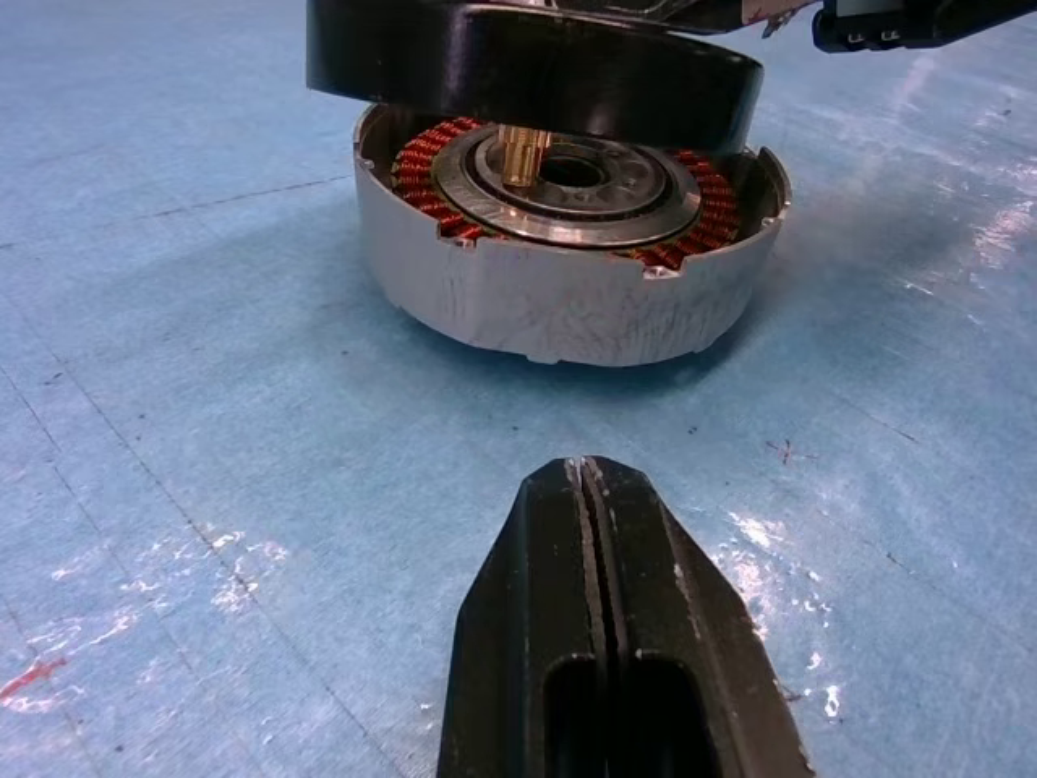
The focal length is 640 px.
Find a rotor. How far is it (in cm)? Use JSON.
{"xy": [535, 73], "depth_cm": 9.5}
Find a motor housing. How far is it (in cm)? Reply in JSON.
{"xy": [559, 292], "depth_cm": 11.5}
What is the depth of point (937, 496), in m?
0.125
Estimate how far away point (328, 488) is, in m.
0.112
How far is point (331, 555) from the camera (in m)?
0.104
